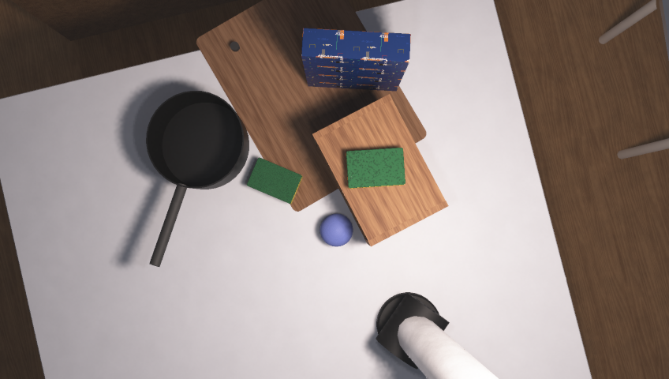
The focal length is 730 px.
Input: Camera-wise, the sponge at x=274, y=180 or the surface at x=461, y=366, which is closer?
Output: The surface at x=461, y=366 is nearer the lens.
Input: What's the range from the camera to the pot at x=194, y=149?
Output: About 1.59 m from the camera.
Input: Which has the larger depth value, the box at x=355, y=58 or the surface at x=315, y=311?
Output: That would be the surface at x=315, y=311.
